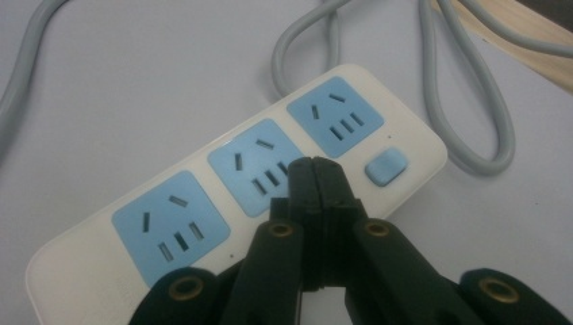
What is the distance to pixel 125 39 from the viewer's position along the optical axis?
18.4 cm

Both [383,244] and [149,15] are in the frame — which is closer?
[383,244]

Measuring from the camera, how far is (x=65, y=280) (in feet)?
0.33

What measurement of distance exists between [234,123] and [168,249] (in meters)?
0.08

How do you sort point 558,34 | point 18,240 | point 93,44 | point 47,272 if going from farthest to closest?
1. point 558,34
2. point 93,44
3. point 18,240
4. point 47,272

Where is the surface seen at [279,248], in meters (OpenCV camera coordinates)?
(-0.002, 0.019, 0.065)

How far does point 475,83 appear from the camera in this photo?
0.19m

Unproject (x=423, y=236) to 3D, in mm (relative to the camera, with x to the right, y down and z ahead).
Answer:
(68, 36, 144)

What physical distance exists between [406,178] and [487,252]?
0.208 ft

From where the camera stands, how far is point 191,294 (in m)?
0.06

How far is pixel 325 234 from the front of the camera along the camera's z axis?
78 millimetres

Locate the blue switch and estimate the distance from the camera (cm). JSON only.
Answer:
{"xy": [385, 167], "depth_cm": 12.5}

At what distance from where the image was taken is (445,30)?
0.669ft

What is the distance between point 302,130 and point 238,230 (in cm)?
5.1

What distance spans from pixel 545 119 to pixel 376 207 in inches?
5.60

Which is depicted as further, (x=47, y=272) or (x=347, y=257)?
(x=47, y=272)

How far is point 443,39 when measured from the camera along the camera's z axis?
20.0 cm

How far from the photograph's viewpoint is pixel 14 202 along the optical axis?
14.0cm
